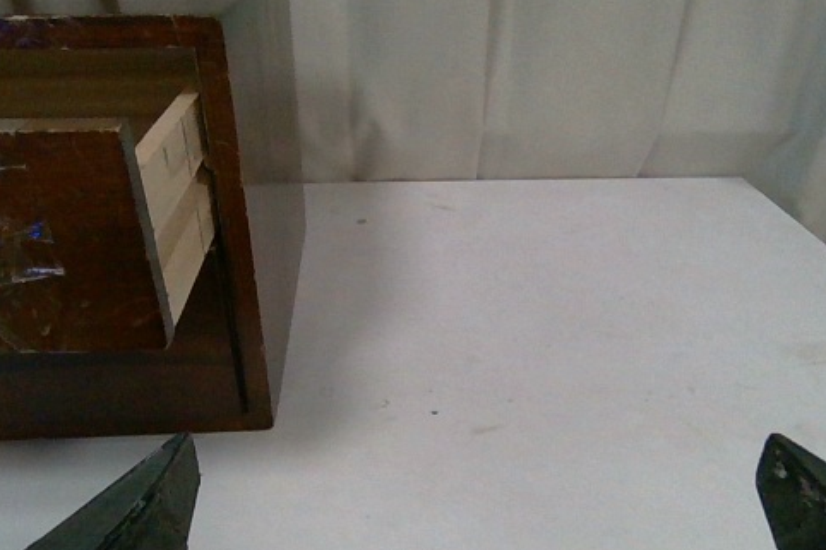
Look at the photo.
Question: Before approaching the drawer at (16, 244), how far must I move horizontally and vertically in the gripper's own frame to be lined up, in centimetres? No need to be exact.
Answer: left: 13 cm / down: 2 cm

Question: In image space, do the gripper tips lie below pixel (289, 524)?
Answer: no

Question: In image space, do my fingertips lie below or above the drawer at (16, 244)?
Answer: below

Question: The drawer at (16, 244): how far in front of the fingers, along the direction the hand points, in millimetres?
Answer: 114 mm

